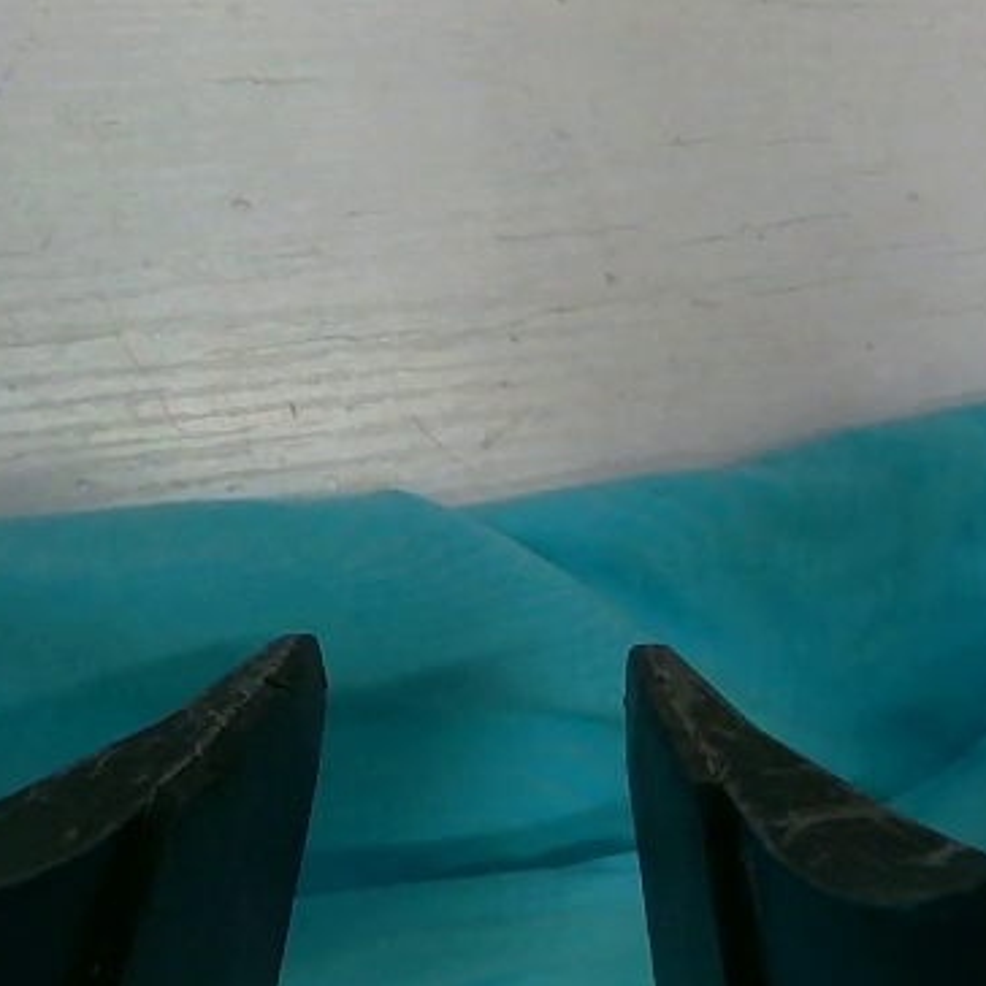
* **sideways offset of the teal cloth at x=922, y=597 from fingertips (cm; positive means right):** 10
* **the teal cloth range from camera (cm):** 23
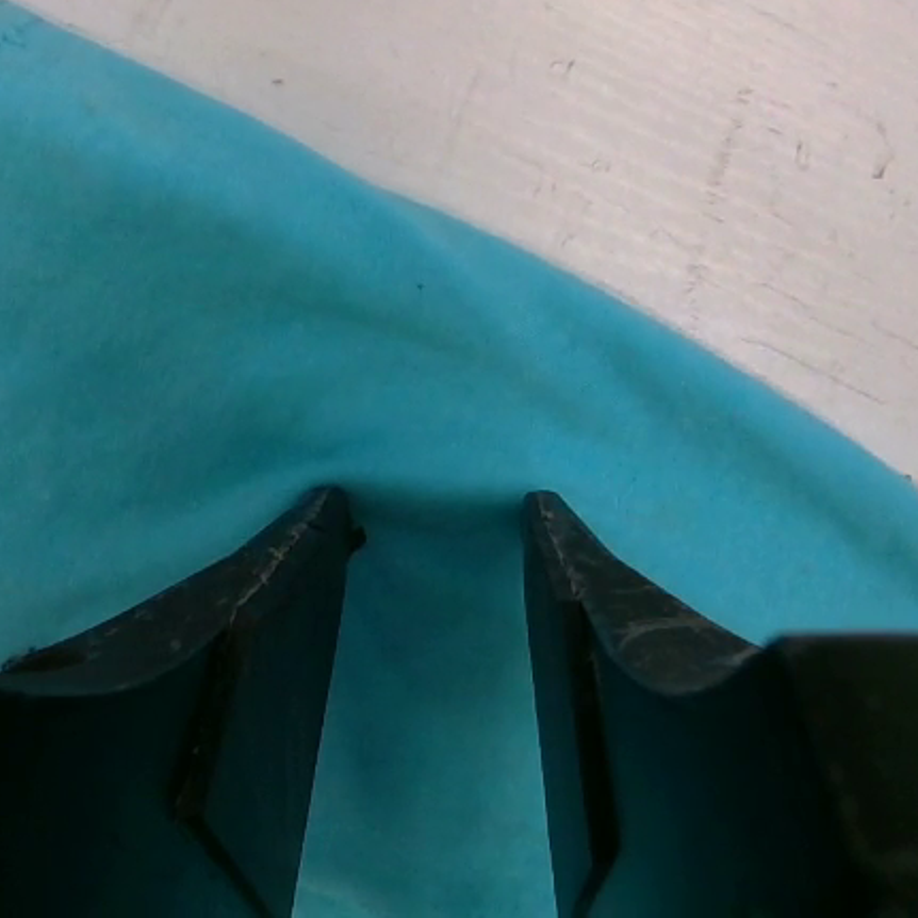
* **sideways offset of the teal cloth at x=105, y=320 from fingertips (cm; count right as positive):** -6
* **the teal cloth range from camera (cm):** 14
